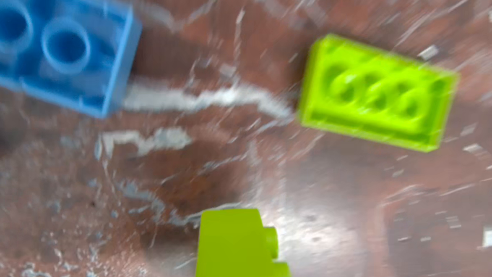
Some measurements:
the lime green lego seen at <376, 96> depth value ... 4.8 inches
